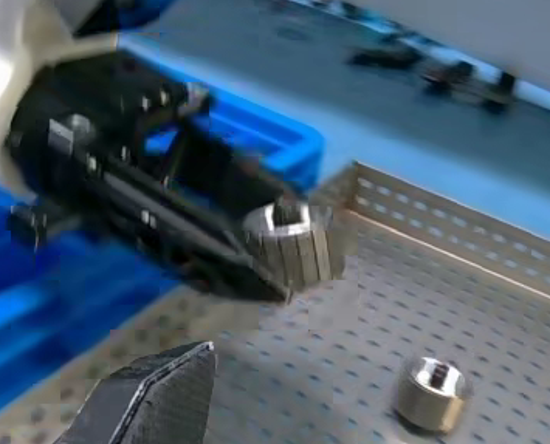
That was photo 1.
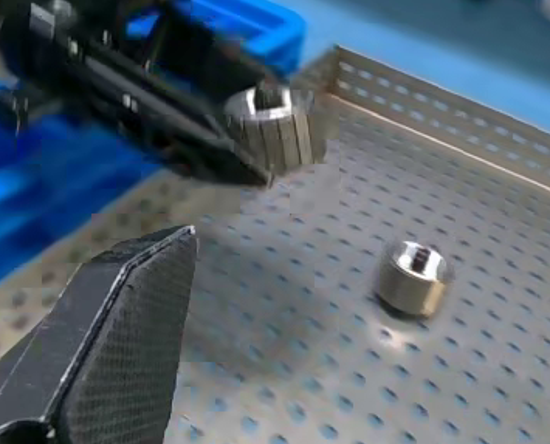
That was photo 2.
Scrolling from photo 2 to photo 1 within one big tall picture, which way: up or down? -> up
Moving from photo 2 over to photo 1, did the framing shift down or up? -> up
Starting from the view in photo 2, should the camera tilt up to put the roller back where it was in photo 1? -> yes
